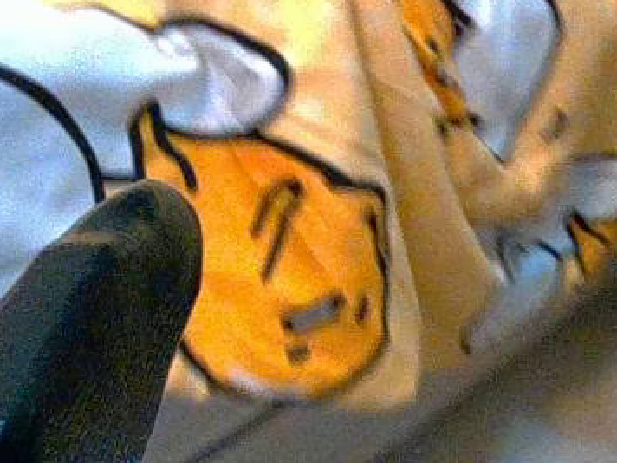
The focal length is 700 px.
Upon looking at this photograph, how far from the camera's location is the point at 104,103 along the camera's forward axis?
0.32 metres

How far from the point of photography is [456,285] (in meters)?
0.44

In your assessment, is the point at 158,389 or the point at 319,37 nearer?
the point at 158,389

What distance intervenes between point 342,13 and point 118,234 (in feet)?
0.79

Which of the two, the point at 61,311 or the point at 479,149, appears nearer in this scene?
the point at 61,311

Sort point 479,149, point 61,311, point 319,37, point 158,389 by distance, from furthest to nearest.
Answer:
1. point 479,149
2. point 319,37
3. point 158,389
4. point 61,311

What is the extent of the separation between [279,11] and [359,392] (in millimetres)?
179

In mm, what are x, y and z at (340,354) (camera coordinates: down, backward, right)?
(56, -333, 15)

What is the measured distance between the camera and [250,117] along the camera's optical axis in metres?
0.32

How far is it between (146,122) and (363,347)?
0.467 ft

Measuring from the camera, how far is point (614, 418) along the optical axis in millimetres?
821

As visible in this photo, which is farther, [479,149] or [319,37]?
[479,149]

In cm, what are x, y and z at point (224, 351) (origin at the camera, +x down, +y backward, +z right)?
(5.4, -33.6, -3.8)

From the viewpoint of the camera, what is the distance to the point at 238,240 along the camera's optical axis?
0.33 metres

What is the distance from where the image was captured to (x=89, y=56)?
0.32 metres

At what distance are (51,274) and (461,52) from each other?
361mm

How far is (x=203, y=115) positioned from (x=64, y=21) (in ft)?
0.24

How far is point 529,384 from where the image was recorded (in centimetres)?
84.6

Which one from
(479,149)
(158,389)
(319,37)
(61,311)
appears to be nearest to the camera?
(61,311)

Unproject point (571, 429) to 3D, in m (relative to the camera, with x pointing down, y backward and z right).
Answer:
(0.229, -0.819, 0.305)

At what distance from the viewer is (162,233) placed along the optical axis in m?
0.09

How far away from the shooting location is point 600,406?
0.83 metres

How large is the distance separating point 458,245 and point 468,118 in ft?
0.25
